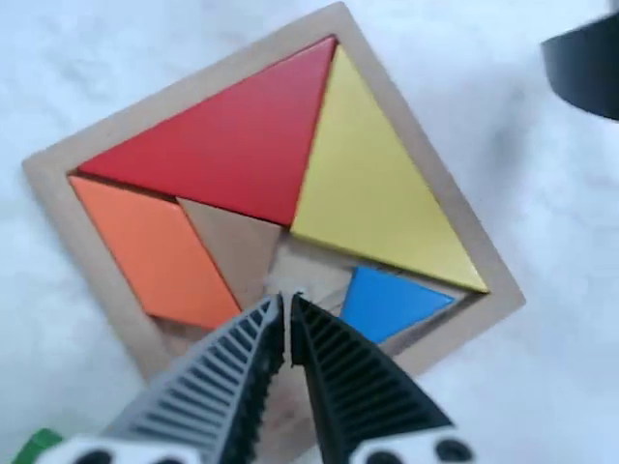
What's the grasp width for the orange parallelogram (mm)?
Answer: Width-wise, the orange parallelogram comes in at 26 mm.
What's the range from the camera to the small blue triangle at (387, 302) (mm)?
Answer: The depth at the small blue triangle at (387, 302) is 145 mm.
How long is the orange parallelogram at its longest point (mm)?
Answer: At full length, the orange parallelogram measures close to 51 mm.
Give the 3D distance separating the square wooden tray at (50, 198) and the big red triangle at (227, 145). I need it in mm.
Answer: The estimated distance from the big red triangle at (227, 145) to the square wooden tray is 58 mm.
